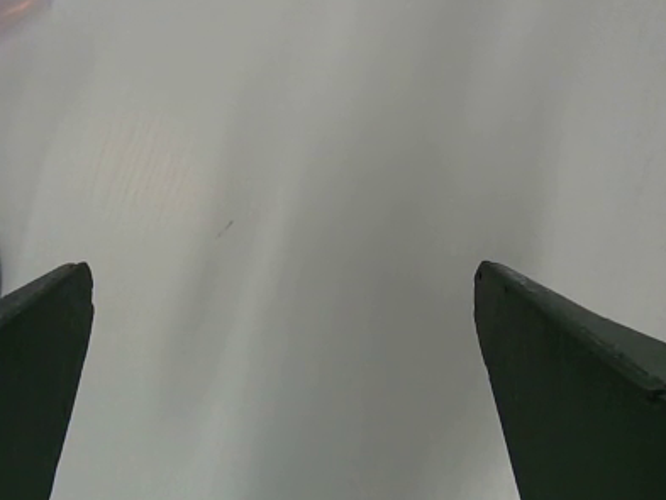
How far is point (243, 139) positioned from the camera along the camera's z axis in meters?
0.334

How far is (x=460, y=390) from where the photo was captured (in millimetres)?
285

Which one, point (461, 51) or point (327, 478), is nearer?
point (327, 478)

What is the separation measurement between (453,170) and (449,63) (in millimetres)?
56

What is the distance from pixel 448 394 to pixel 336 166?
11.6 cm

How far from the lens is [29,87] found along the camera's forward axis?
1.219 feet

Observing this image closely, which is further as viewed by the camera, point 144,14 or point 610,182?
point 144,14

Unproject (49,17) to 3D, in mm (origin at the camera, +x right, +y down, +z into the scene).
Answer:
(-172, -141, 382)

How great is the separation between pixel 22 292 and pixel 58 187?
251 millimetres

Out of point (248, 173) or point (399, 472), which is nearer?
point (399, 472)

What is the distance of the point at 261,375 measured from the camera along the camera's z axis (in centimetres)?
30.3

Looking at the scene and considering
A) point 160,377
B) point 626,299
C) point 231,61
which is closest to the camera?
point 626,299

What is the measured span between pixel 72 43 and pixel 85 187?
0.310ft

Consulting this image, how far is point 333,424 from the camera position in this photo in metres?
0.292

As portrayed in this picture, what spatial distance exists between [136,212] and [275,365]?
0.357 ft

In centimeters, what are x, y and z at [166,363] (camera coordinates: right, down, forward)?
(-7.9, 5.4, 31.3)

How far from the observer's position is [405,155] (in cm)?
31.5

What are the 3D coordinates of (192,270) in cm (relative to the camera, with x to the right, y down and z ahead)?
(-6.9, 1.0, 32.2)

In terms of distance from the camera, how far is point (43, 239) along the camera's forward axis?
0.344 meters

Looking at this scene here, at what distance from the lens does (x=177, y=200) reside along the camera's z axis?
0.333 m

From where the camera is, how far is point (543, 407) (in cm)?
11.5

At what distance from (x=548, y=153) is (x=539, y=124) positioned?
14 millimetres

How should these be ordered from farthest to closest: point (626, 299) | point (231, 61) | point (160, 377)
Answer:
point (231, 61) > point (160, 377) > point (626, 299)
